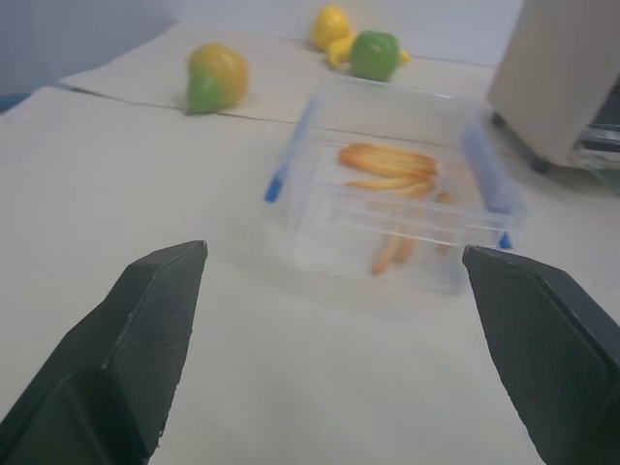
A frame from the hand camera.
The depth of pixel (615,70) is 27.0 centimetres.
A straight line from pixel (125,304) to pixel (532,412) would be 7.6 centimetres long.
The scene depth at pixel (125,304) is 6.4 centimetres.
The distance of pixel (261,236) from pixel (313,30) is about 52.5 centimetres.
Behind pixel (261,236), at a greater camera distance, sits pixel (217,100), by 14.9 centimetres.
Of pixel (59,350) and pixel (313,30), the lower depth value goes to pixel (59,350).
The Euclidean distance from pixel (217,100) to pixel (615,70) measures 33.3 centimetres.
In camera coordinates, pixel (532,412) has a depth of 7.0 centimetres.
